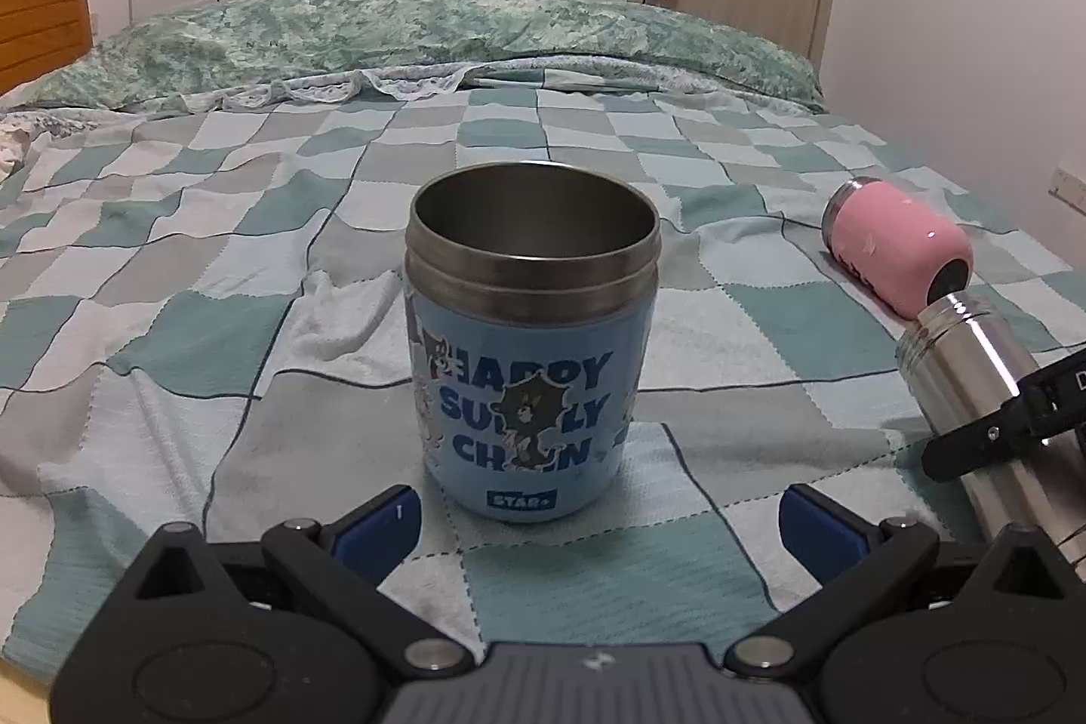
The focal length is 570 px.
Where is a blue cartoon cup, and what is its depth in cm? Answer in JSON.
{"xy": [529, 360], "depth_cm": 15.4}
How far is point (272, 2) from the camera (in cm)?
84.7
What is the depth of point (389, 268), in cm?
33.0
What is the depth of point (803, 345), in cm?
32.9
